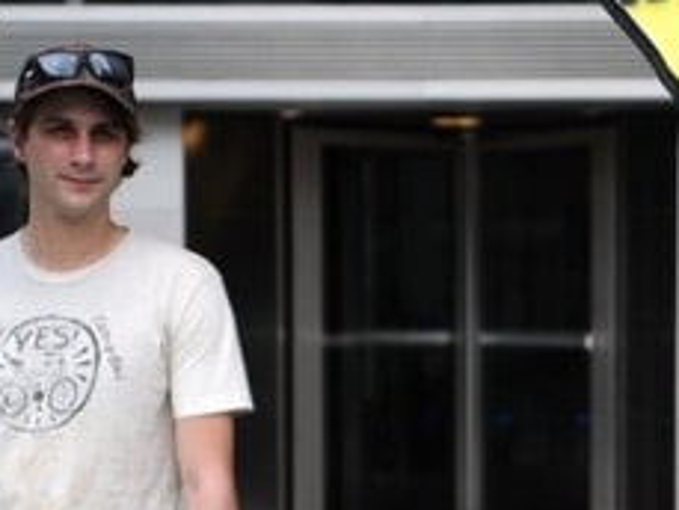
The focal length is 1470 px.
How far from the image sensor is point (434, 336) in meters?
8.08

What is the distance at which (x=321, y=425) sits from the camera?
8.10 metres

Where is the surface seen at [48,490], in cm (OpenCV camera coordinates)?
(-49, 40, 261)

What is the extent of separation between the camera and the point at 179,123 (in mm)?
6990

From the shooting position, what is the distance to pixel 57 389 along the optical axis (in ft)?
8.61

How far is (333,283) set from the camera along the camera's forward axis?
8087 mm

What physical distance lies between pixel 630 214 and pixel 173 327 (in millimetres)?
5249

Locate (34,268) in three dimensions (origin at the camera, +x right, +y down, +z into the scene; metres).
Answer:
(-0.54, 0.02, 2.74)

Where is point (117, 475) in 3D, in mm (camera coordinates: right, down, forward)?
(-378, 380, 2602)

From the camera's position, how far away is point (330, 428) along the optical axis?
8.15 meters

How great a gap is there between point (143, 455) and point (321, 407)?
5.51 m

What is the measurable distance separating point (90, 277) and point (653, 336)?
5184 mm

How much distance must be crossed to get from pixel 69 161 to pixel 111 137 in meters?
0.09

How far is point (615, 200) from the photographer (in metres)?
7.57

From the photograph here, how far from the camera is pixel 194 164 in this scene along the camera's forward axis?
7.28 metres

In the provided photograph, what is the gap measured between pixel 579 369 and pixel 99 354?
5525mm

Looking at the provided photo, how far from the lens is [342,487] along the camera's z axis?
822 centimetres
